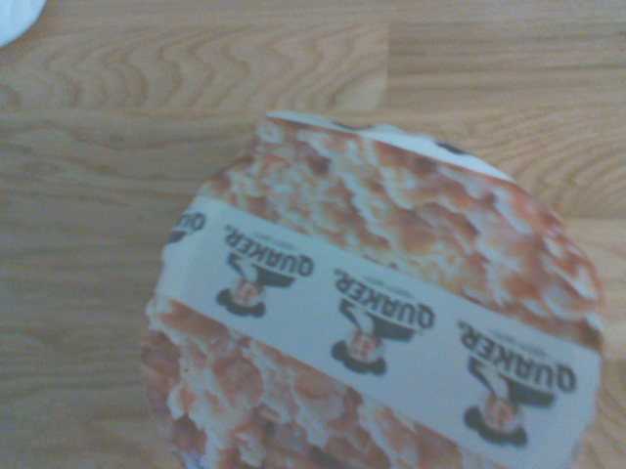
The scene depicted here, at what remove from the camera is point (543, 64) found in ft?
0.926

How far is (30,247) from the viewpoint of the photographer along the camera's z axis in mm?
260

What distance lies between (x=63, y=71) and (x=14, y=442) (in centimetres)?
17.9

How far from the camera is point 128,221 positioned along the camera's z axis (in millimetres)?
262

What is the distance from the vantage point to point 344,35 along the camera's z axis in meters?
0.301

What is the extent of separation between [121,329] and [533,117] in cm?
20.2

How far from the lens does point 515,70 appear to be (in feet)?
0.926

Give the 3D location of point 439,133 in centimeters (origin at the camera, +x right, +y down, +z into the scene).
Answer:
(5.7, -4.4, 27.1)

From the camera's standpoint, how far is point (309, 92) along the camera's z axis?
28.7 centimetres

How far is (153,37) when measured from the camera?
0.311m

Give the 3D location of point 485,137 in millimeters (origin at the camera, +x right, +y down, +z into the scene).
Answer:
(77, -41, 268)

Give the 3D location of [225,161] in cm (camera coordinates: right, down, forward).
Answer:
(-4.1, -3.1, 27.2)

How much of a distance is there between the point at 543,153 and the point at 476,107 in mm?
37

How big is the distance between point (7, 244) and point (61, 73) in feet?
0.316

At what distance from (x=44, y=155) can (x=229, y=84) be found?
9.3cm

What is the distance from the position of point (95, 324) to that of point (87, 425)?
0.127ft

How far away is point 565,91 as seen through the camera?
0.275 m

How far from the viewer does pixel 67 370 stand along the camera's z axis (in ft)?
0.786
